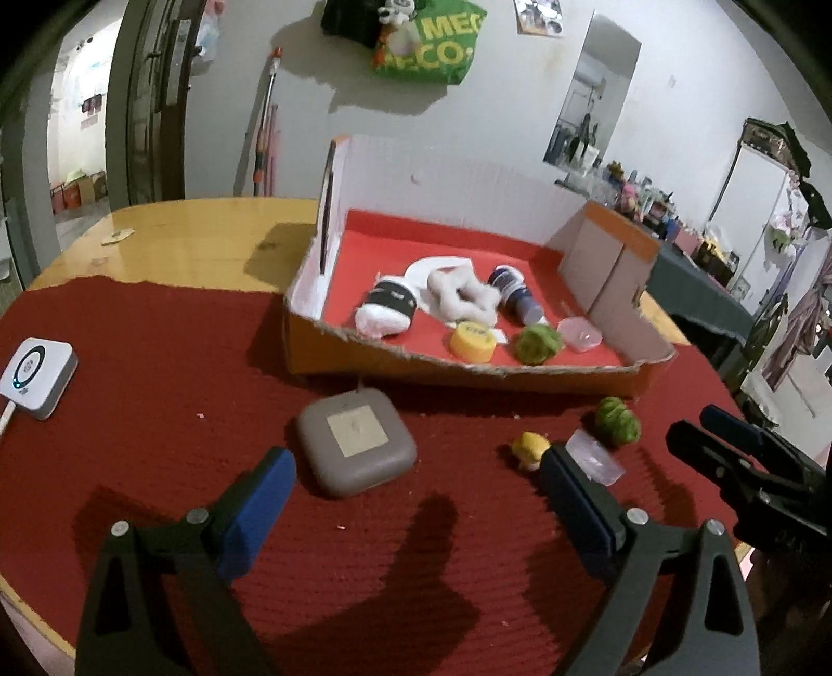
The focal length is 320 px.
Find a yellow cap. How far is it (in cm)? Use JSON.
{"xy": [472, 341], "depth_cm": 19.6}
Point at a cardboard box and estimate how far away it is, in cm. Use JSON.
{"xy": [608, 257], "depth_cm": 27.2}
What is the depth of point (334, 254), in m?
0.280
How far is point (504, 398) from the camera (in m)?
0.195
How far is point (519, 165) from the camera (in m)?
1.084
